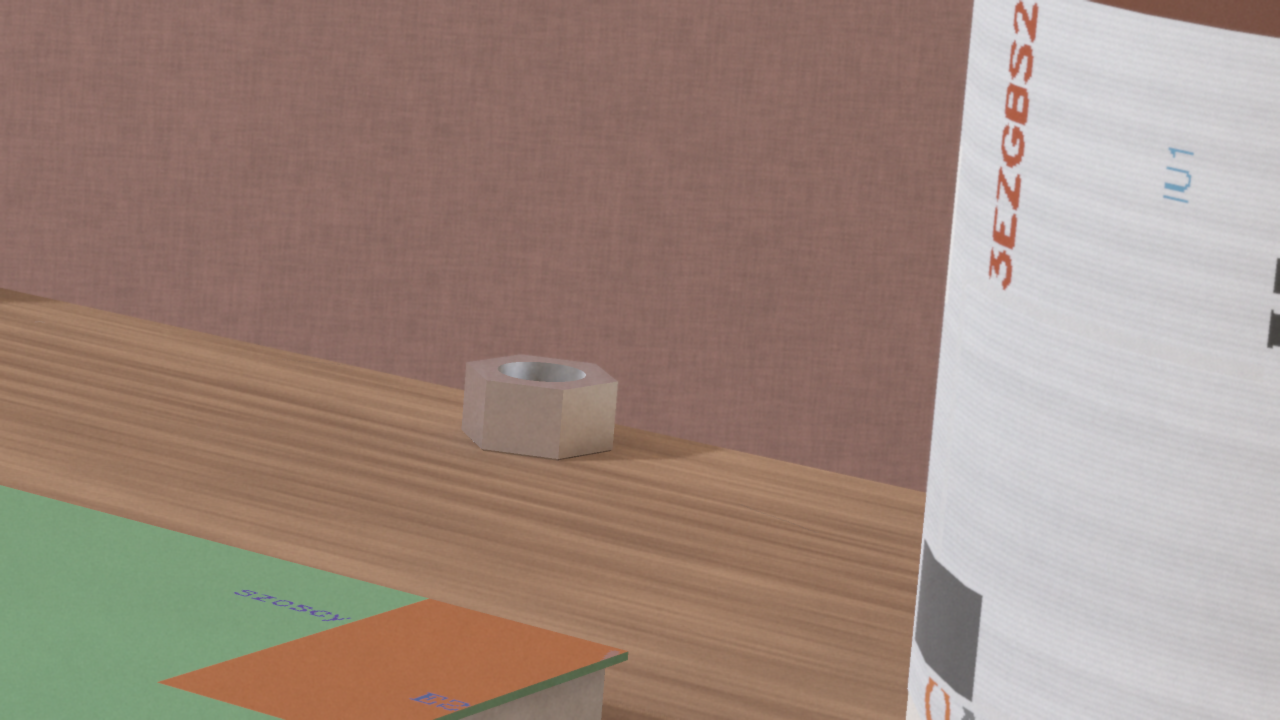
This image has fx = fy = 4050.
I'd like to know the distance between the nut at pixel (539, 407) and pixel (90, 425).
approx 63 mm
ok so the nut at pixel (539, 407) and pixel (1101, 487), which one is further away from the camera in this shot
The nut at pixel (539, 407) sits farther back.
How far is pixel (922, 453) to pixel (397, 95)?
I'd say 452 mm.
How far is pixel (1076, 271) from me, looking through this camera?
Its depth is about 298 mm.
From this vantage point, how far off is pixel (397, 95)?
Roughly 2730 mm.
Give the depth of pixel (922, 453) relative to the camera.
2846 mm.
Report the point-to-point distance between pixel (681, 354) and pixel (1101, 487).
The distance is about 2505 mm.
